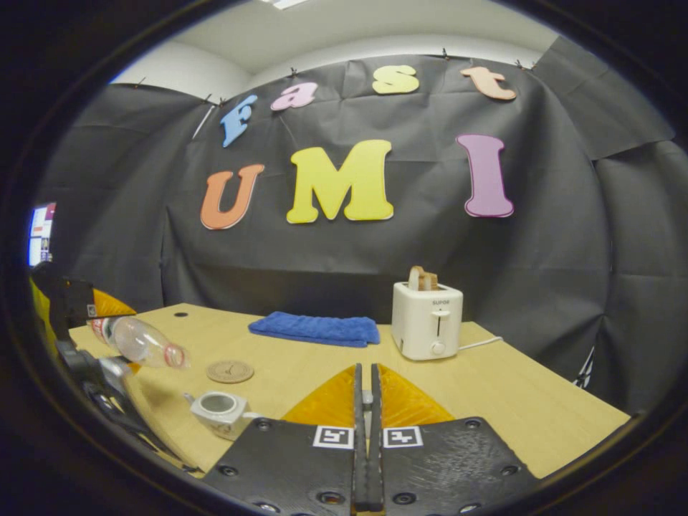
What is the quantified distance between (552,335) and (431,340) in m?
0.46

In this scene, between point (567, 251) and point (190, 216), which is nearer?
point (567, 251)

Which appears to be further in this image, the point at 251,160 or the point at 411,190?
the point at 251,160

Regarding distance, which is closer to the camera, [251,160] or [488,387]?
[488,387]

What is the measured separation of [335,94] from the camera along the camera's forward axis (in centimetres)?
79.3

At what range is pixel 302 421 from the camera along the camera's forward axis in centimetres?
7.4

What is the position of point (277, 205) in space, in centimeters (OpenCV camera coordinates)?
(-24.9, -22.0, 81.0)

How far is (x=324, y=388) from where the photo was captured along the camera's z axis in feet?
0.35

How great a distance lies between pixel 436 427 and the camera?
5.8 centimetres

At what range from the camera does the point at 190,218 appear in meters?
0.92

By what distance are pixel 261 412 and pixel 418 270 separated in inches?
18.45

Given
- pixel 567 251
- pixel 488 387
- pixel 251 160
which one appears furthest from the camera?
pixel 251 160

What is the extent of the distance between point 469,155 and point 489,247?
12.70 inches

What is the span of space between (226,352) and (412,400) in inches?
20.56

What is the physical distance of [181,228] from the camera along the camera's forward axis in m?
0.93

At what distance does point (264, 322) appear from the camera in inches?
26.30

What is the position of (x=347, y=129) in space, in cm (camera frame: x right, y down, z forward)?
(0.0, -55.3, 74.6)

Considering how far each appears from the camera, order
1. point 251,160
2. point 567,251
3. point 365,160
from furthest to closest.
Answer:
point 251,160, point 365,160, point 567,251

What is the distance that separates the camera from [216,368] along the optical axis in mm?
365

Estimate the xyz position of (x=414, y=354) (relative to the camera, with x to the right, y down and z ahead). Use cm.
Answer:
(14.3, 22.9, 42.3)

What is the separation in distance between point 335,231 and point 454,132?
0.56 m

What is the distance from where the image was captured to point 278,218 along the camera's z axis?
80.2 centimetres

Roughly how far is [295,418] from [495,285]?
67.1 centimetres
